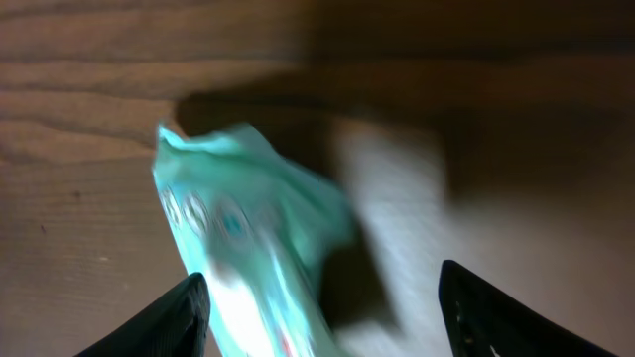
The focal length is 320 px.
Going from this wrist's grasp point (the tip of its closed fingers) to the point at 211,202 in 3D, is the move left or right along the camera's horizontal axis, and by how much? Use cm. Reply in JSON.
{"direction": "left", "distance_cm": 3.4}

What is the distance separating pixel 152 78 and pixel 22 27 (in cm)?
5.9

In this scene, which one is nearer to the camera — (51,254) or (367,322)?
(367,322)

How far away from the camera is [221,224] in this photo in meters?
0.108

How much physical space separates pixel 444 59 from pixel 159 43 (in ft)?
0.314

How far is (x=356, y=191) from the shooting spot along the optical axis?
0.114m

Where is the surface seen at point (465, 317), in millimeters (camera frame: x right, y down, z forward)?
(38, 35, 80)

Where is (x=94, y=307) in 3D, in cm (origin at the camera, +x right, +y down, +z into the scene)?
(-12.1, 7.2, 17.6)

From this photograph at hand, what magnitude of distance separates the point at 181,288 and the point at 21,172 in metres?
0.131

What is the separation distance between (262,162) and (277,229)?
0.076 feet

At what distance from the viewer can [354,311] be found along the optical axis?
0.132m

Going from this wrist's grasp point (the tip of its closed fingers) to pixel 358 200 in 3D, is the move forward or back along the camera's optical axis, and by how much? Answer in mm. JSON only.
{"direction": "forward", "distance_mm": 20}

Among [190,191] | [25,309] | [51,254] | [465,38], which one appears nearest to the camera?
[465,38]

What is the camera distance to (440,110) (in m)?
0.098

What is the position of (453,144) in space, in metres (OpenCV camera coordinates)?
(0.044, -0.010, 0.101)

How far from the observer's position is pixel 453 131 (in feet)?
0.326

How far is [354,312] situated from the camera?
13.2 centimetres

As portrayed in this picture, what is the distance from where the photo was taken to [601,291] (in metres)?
0.104

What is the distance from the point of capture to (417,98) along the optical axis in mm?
99

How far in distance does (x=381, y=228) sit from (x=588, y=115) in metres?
0.069

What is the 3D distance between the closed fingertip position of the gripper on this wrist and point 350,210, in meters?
0.034

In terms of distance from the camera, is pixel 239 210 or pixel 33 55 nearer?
pixel 239 210

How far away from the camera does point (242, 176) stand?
10.7 cm

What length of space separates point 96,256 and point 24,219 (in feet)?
0.146

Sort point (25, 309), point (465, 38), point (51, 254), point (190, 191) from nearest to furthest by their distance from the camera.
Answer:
point (465, 38)
point (190, 191)
point (51, 254)
point (25, 309)

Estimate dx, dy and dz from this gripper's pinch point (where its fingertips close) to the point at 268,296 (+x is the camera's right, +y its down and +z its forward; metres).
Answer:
(-0.016, 0.006, 0.016)

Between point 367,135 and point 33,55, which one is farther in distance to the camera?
point 33,55
